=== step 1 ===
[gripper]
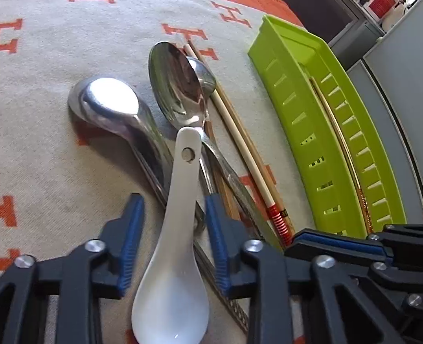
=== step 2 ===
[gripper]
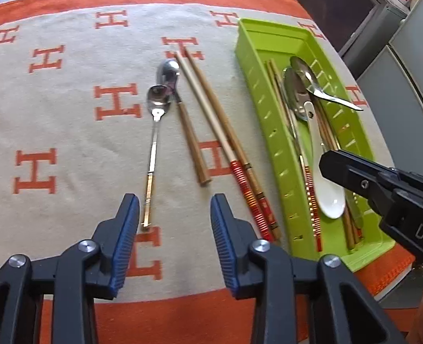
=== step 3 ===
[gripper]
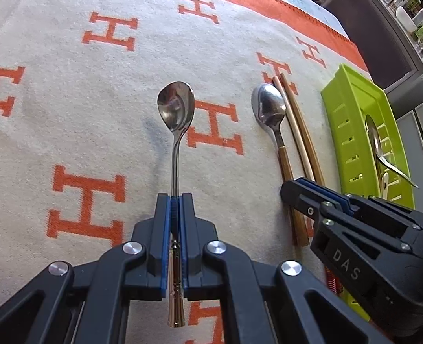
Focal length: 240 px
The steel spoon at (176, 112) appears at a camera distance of 0.146m.
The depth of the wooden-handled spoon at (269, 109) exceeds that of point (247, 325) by 0.150m.
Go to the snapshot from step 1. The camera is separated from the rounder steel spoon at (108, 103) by 0.118m.
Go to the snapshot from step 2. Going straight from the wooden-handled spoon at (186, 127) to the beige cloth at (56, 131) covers 0.130m.
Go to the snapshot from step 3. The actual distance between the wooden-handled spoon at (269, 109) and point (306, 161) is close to 0.060m.
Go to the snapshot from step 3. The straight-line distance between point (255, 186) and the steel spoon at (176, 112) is 0.083m.
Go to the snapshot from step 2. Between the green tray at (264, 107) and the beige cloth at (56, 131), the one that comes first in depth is the beige cloth.
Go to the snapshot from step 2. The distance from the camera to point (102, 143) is 0.207m.
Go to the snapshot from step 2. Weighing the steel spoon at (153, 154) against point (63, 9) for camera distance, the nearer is the steel spoon at (153, 154).
